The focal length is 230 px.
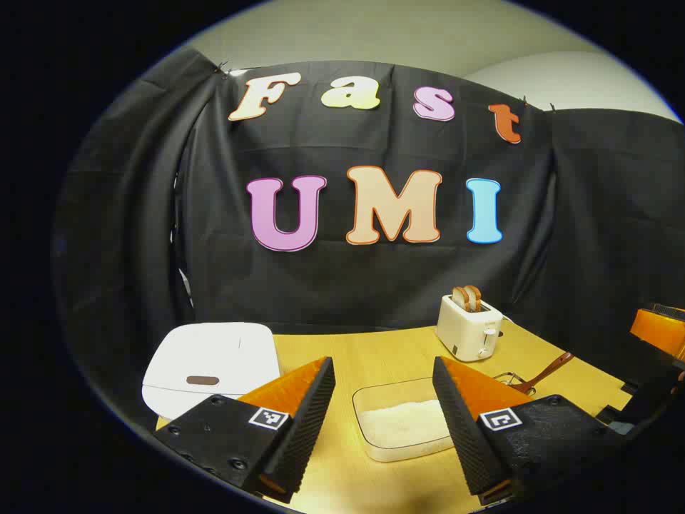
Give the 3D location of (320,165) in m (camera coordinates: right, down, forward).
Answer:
(-0.084, -0.346, 0.709)

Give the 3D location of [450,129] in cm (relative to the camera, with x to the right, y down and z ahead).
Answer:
(37.3, -54.7, 65.3)

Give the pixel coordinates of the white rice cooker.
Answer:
(212, 366)

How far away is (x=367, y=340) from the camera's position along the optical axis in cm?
67.4

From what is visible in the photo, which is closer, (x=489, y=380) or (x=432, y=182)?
(x=489, y=380)

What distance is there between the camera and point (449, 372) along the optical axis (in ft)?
0.348

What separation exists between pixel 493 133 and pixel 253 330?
1064 millimetres

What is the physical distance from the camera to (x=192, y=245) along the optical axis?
0.686 metres

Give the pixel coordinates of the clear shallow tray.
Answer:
[365,427]

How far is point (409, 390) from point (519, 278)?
66.3 centimetres

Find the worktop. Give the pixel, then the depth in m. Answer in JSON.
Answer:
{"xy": [373, 350], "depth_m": 0.607}

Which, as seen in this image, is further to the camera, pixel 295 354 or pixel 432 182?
pixel 432 182

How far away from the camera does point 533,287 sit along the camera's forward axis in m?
0.658

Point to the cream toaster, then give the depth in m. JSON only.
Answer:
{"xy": [469, 328], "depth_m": 0.454}

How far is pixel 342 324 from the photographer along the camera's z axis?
2.648ft

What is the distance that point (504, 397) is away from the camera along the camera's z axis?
0.066 metres

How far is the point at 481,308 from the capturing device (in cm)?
51.8

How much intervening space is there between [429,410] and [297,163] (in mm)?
856

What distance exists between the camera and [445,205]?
72.1 centimetres

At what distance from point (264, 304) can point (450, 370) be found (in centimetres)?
76.3

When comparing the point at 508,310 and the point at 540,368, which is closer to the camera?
the point at 540,368
